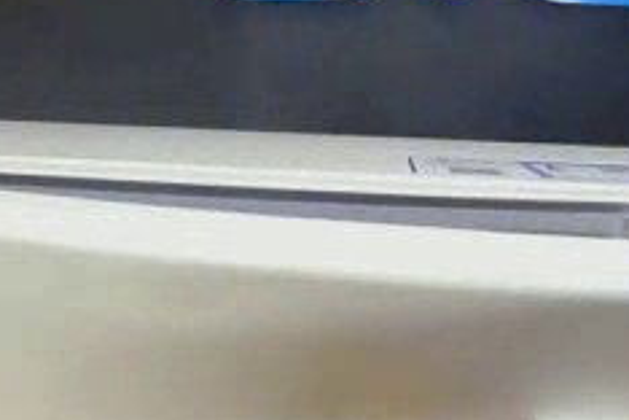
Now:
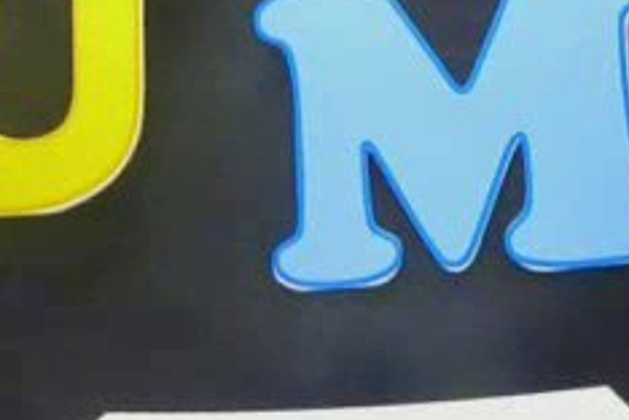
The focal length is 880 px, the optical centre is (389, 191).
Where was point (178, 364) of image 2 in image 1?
[85, 84]
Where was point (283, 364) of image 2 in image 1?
[217, 91]
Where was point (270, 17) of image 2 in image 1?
out of view
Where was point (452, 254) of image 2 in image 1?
out of view
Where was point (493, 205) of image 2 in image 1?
out of view
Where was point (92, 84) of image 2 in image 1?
out of view
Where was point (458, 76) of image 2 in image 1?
out of view
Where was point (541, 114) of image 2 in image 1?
out of view
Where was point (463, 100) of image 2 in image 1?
out of view
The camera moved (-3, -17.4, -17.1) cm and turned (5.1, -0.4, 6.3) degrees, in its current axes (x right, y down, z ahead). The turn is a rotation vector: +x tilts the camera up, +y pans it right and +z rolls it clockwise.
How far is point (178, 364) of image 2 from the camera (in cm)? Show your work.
Match in image 1: (85, 84)
Lens distortion: too large to triangulate
Estimated depth ≈ 73.4 cm
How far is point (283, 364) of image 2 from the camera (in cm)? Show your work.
Match in image 1: (217, 91)
Lens distortion: too large to triangulate
Estimated depth ≈ 73.2 cm
